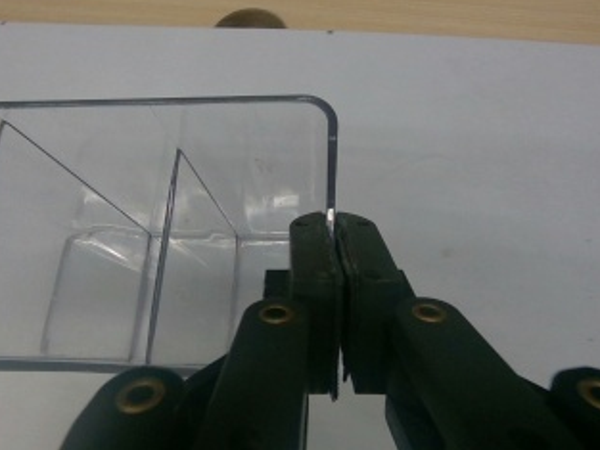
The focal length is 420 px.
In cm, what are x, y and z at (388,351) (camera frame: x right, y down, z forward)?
(1.7, 2.4, 7.9)

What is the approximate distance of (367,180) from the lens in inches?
7.76

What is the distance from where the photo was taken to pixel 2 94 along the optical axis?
230 millimetres

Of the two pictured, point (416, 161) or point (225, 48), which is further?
point (225, 48)

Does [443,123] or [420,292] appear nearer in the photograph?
[420,292]

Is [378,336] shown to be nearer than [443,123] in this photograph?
Yes

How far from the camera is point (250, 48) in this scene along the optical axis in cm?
22.8

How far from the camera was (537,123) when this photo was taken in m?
0.202

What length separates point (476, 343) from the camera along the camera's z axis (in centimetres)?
6.5

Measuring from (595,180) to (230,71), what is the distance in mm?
186

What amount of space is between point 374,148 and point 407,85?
0.041 m

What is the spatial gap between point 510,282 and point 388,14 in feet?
0.580

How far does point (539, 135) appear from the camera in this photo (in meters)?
0.200

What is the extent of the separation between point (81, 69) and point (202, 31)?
72mm

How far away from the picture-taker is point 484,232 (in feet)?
0.608

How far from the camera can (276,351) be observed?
65 millimetres

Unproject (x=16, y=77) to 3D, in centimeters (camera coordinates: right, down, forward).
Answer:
(-16.2, -8.4, 23.3)

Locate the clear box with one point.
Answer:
[127, 232]
